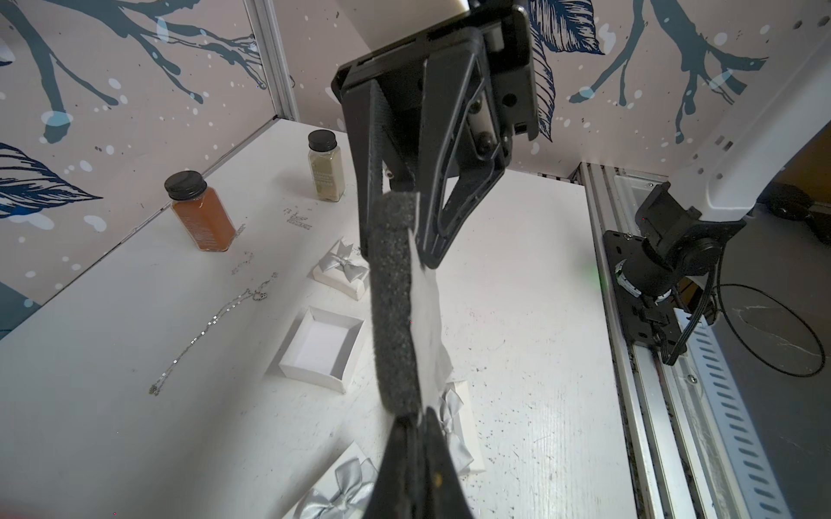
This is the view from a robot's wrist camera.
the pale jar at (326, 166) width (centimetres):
5
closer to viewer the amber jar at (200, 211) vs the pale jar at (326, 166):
amber jar
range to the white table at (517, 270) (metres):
0.45
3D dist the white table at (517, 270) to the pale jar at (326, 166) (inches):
13
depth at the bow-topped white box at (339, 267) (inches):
16
